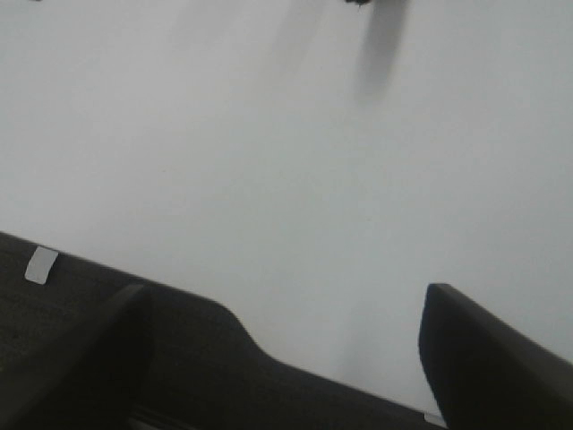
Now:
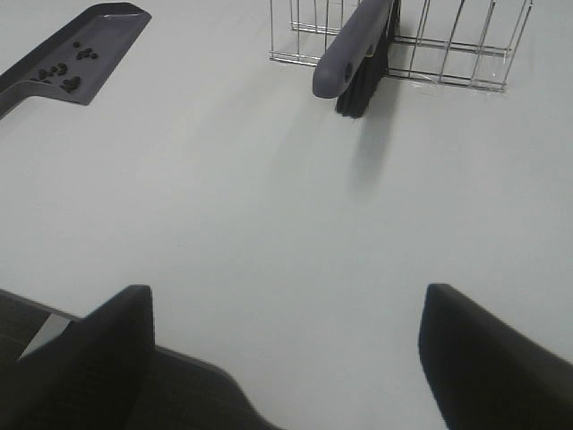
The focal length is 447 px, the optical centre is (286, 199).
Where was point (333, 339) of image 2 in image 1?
[335, 270]
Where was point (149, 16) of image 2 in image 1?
out of view
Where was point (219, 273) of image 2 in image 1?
[212, 201]
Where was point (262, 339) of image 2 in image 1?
[261, 272]
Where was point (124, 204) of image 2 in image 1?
[100, 122]
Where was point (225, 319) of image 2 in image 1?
[220, 252]
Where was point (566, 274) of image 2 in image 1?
out of view
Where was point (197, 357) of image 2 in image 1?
[194, 293]
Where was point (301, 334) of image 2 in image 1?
[301, 266]
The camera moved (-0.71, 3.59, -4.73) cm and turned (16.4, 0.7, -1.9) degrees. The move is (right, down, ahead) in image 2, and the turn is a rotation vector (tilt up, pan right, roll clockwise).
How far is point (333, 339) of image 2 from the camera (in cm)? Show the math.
In image 1: (335, 270)
Lens distortion: small
With the camera's turn undone = (335, 270) rotated by (-16.4, -0.7, 1.9) degrees = (329, 413)
Parallax in y = 413 − 339 = 74 px
Pixels from centre = 413 − 199 = 214 px
Depth = (focal length × move down − pixels from centre × move ahead) ÷ parallax = (447 × 3.59 − 214 × (-4.73)) ÷ 74 = (1604.73 − (-1012.22)) ÷ 74 = 2616.95 ÷ 74 = 35.4 cm
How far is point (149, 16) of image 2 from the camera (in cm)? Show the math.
In image 1: out of view, so can't triangulate
Depth by eye ≈ 67.1 cm
